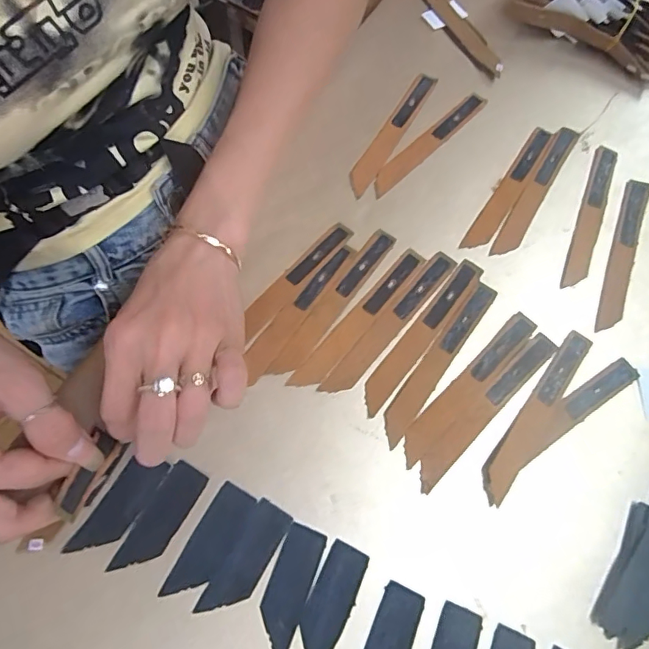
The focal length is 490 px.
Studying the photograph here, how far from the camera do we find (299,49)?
0.292 metres

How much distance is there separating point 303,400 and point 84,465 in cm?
12.8

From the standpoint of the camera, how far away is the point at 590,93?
0.390 m

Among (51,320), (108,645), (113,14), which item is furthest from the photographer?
(51,320)

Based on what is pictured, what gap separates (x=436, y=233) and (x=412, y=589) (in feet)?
0.736

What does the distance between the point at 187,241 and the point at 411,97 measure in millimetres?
220

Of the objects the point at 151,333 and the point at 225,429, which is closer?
the point at 151,333

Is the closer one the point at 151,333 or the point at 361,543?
the point at 151,333

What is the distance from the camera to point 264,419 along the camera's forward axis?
31.6 centimetres

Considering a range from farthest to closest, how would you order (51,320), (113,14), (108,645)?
(51,320) → (108,645) → (113,14)

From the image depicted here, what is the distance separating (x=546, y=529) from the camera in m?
0.304

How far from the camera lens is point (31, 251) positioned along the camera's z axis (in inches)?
14.04

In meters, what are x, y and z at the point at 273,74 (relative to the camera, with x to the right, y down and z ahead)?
(-0.032, -0.158, 0.294)

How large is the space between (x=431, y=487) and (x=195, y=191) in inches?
9.02

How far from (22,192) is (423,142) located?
287 mm

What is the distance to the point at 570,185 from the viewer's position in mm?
366

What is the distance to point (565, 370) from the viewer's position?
329 millimetres

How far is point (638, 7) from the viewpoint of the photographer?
1.203 feet

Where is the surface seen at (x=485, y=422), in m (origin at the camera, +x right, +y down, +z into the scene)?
(0.102, 0.060, 0.317)

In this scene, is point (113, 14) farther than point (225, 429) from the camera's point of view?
No

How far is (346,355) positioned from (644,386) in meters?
0.200

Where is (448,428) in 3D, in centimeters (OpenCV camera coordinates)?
(7.8, 6.4, 31.5)

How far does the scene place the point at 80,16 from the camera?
0.206 meters
